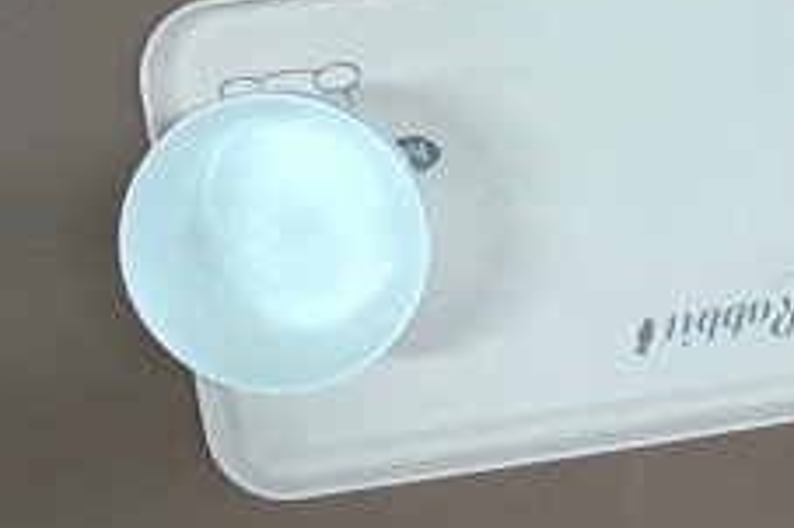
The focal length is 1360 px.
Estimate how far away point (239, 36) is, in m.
0.571
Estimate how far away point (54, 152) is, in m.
0.575
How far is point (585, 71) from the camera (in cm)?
58.2
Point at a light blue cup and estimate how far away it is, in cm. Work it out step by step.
Location: (274, 215)
Edge pixels: (120, 244), (428, 244)
Apparent span = 428 - 120 = 308 px
Real span ~ 11.9 cm
Depth = focal length * real span / apparent span = 1360 * 11.9 / 308 = 52.5 cm
